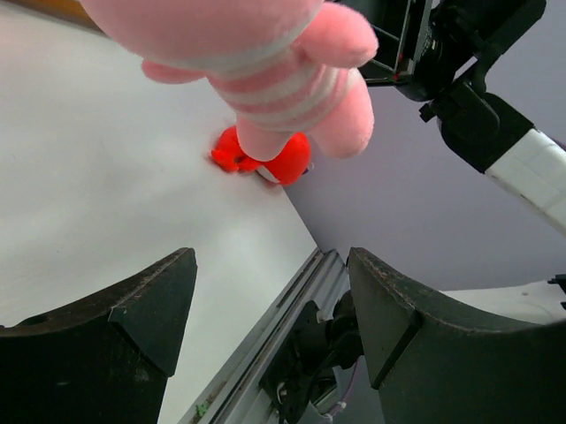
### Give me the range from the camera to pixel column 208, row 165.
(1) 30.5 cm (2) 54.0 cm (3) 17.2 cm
2

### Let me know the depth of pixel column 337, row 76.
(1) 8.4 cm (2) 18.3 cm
2

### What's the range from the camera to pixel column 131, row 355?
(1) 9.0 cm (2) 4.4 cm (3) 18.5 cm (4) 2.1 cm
1

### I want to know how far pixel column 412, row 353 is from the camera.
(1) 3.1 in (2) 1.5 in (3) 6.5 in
1

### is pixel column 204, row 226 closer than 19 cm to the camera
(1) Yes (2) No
2

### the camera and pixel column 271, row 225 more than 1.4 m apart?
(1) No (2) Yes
1

